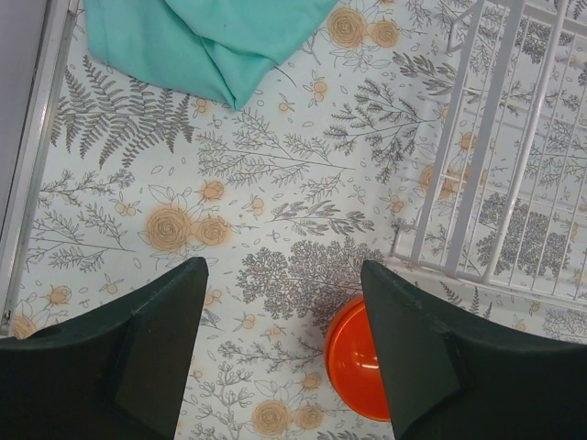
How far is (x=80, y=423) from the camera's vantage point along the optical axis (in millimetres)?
65

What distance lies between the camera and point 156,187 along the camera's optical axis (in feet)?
1.113

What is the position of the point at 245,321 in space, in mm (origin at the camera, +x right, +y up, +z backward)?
(-41, -98, -360)

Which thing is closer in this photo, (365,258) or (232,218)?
(232,218)

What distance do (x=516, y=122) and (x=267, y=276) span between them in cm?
31.9

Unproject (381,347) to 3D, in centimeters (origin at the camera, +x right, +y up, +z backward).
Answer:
(3.2, -4.2, -12.0)

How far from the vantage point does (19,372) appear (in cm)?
4.8

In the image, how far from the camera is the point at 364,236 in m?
0.372

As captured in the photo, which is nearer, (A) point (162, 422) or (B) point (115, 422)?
(B) point (115, 422)

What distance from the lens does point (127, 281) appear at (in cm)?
34.1

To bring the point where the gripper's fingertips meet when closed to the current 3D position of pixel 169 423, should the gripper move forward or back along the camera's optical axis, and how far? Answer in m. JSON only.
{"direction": "back", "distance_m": 0.043}

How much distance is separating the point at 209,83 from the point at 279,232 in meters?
0.153

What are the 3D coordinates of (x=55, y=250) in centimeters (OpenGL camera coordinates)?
(-21.4, -2.5, -33.0)

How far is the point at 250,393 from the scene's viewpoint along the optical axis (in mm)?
365

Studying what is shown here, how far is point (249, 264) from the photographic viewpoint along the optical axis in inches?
14.04

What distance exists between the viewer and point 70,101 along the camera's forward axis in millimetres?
324

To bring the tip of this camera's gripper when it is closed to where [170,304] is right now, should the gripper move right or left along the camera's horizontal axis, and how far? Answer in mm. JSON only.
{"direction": "left", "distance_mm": 32}

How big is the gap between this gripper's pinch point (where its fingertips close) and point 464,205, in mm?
191

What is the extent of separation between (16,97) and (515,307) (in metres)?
0.562

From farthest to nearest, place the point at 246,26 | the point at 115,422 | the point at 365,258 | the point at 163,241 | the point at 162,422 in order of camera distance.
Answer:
1. the point at 365,258
2. the point at 163,241
3. the point at 246,26
4. the point at 162,422
5. the point at 115,422

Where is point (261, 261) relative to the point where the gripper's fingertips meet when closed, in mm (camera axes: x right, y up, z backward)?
(-23, -20, -209)

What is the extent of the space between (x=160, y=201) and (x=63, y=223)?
90 millimetres

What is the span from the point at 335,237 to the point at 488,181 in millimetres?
182

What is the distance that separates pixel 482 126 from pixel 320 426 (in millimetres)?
330

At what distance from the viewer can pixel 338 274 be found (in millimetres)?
371

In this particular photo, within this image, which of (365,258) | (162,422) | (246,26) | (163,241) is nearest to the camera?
(162,422)

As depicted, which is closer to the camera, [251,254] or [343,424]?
[251,254]
